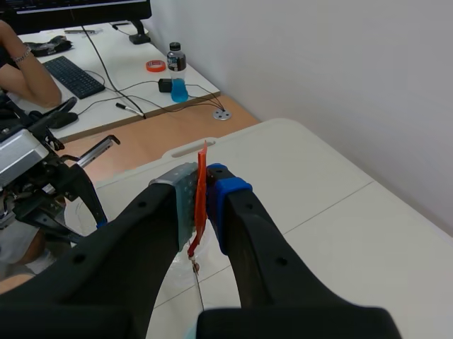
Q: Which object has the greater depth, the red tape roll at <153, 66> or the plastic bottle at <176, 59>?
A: The red tape roll
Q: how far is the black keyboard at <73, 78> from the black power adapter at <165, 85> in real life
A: About 42.4 centimeters
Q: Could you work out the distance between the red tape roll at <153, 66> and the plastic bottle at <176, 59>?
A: About 37.1 centimeters
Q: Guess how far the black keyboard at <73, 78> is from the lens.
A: About 119.5 centimeters
